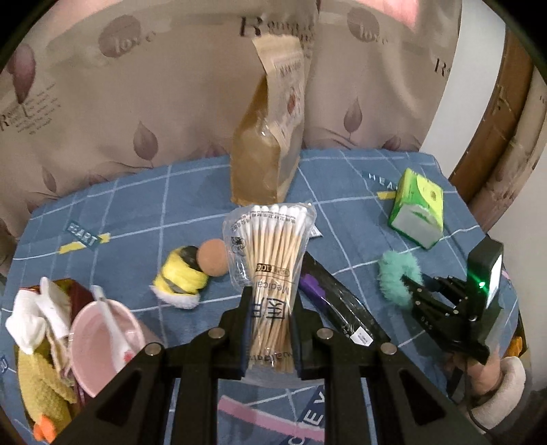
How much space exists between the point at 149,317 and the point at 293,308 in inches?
8.12

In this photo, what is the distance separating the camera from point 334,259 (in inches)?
10.97

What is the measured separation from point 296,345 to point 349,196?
0.331 metres

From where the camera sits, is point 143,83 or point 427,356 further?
point 143,83

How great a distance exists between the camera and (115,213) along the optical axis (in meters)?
0.304

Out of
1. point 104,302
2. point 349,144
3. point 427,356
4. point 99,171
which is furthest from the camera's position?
point 349,144

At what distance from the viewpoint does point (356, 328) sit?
209 millimetres

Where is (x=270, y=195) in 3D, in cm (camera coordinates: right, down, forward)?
(0.1, -5.7, 29.8)

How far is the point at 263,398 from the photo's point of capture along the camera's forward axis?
17.2 centimetres

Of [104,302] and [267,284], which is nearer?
[267,284]

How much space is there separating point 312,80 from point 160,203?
0.362 meters

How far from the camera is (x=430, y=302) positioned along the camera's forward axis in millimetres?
187

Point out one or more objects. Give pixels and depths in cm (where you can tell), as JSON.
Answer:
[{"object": "yellow duck plush", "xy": [44, 387]}, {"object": "pink bowl", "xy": [102, 342]}, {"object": "yellow bee plush", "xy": [181, 277], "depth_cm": 21.2}, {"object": "white cloth", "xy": [30, 318]}]

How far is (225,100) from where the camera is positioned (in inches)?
12.51

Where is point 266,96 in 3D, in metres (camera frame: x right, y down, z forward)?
(-0.003, -0.141, 0.179)

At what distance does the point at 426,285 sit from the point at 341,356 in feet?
0.846

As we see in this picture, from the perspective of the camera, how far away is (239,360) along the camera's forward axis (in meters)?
0.066

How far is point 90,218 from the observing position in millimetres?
292
